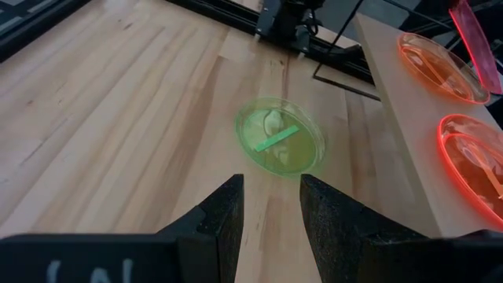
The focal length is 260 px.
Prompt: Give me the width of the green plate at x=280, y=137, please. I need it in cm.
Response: Just about 15 centimeters.

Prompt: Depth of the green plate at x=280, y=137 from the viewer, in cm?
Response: It's roughly 42 centimeters from the lens.

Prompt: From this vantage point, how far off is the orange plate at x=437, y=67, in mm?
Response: About 401 millimeters.

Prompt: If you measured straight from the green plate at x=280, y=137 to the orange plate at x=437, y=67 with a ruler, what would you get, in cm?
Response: It comes to 27 centimeters.

